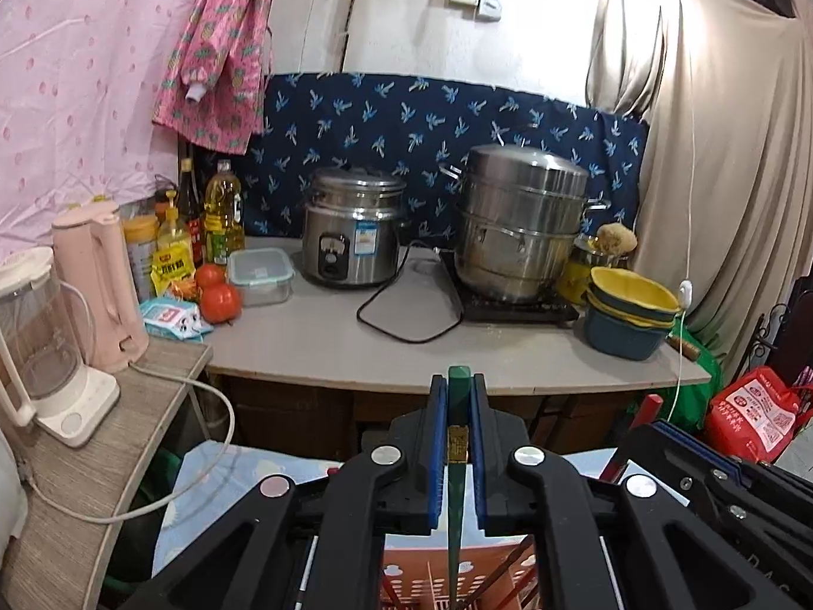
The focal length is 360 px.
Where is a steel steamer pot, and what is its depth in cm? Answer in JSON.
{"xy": [522, 220], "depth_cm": 70.7}
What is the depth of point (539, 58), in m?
0.994
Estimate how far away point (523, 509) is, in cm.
6.3
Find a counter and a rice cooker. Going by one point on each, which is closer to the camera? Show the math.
Counter: pixel (396, 348), depth ~ 64.9 cm
Rice cooker: pixel (351, 232), depth ~ 74.8 cm
Comparison: 64.9 < 74.8
Answer: counter
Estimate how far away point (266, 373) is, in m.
0.517
